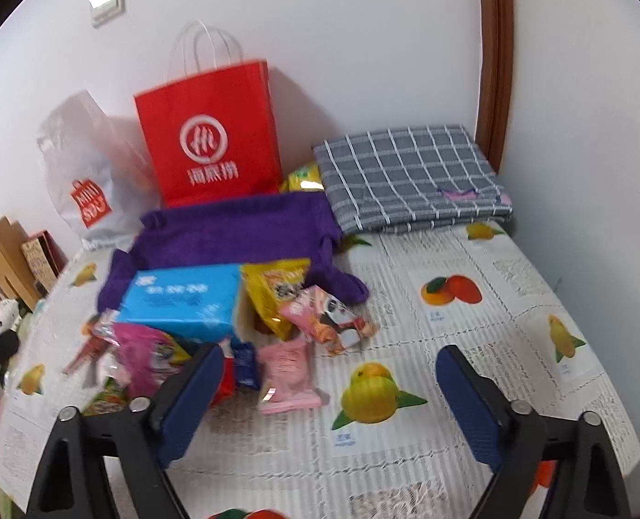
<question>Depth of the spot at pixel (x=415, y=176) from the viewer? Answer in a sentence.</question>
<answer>The spot at pixel (x=415, y=176) sits 486 millimetres from the camera.</answer>
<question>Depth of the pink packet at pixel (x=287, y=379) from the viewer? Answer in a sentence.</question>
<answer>The pink packet at pixel (x=287, y=379) sits 237 millimetres from the camera.</answer>
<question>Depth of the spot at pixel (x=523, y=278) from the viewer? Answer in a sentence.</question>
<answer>The spot at pixel (x=523, y=278) sits 326 millimetres from the camera.</answer>
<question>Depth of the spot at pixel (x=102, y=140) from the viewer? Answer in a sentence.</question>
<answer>The spot at pixel (x=102, y=140) sits 369 millimetres from the camera.</answer>
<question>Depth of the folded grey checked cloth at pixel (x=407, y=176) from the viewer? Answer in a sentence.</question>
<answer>The folded grey checked cloth at pixel (x=407, y=176) sits 485 millimetres from the camera.</answer>
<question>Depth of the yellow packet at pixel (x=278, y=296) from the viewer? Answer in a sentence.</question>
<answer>The yellow packet at pixel (x=278, y=296) sits 276 millimetres from the camera.</answer>
